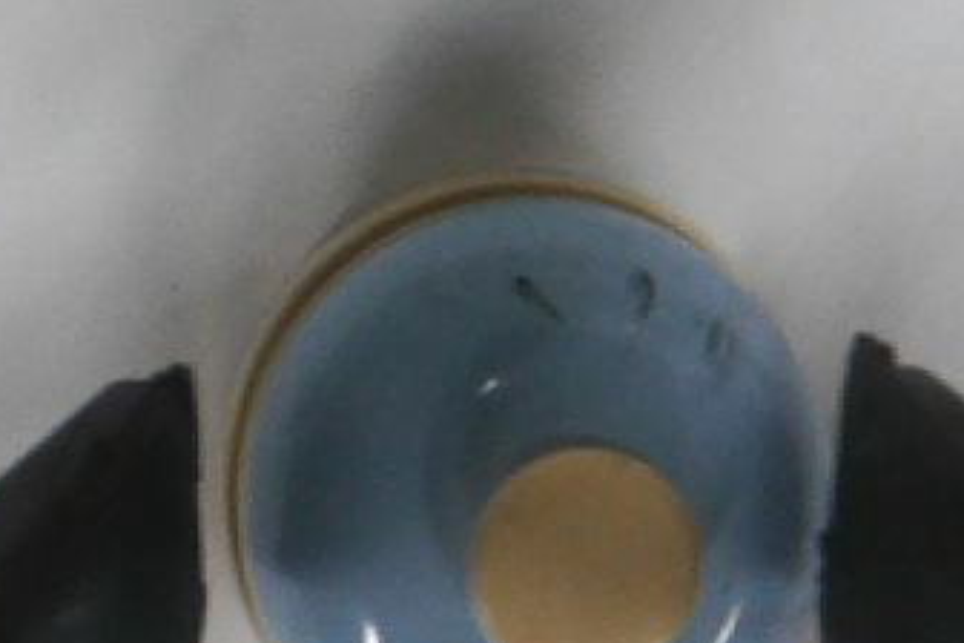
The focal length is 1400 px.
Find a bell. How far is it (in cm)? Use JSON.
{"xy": [523, 506], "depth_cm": 11.6}
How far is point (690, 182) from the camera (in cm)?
15.9
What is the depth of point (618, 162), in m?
0.158
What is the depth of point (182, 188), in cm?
15.1
